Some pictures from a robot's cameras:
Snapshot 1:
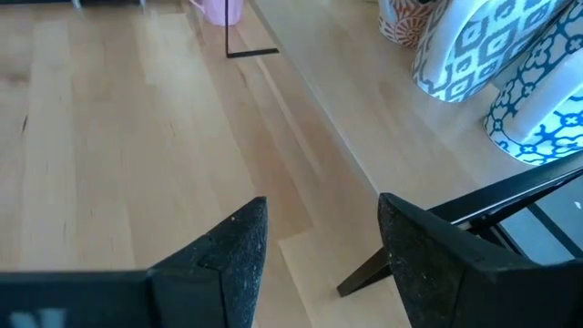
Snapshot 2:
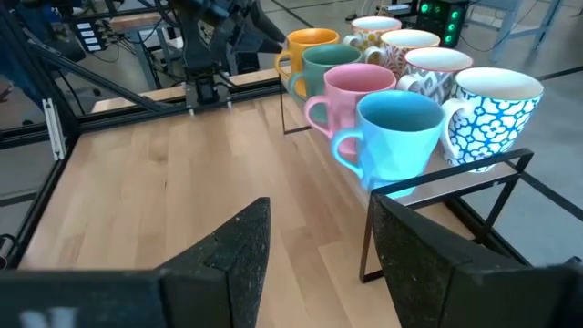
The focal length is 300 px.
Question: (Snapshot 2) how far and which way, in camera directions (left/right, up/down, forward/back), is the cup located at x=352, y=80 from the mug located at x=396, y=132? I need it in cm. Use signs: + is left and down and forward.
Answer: +1.6, -8.1, +11.6

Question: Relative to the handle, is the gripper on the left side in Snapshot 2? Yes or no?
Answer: yes

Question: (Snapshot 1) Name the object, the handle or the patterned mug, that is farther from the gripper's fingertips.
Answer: patterned mug

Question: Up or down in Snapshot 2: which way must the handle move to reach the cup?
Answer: up

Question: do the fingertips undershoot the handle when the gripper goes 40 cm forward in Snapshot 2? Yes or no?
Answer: no

